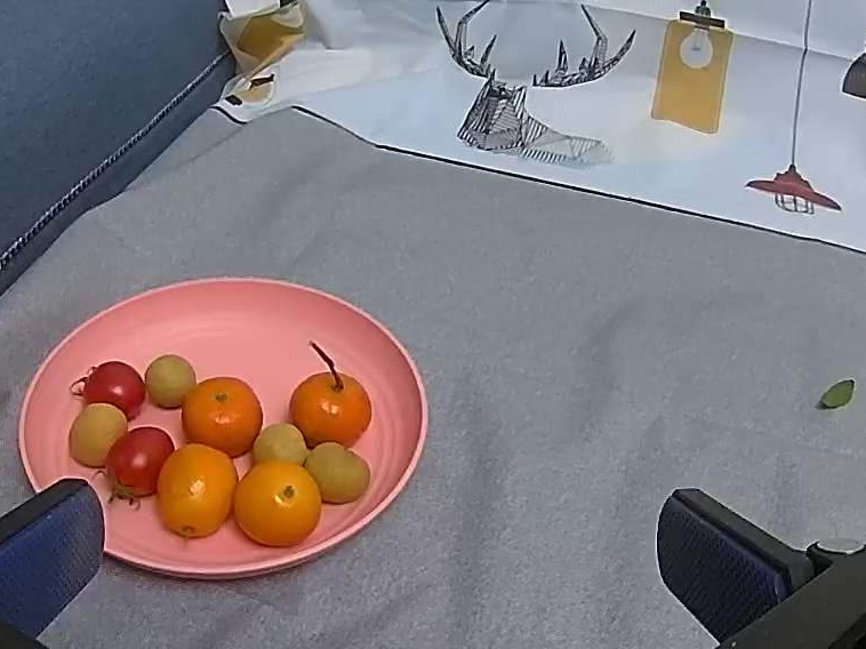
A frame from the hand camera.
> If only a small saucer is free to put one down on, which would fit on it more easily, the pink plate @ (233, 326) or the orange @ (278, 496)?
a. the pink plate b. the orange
b
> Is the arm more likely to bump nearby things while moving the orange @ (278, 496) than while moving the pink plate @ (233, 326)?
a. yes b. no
b
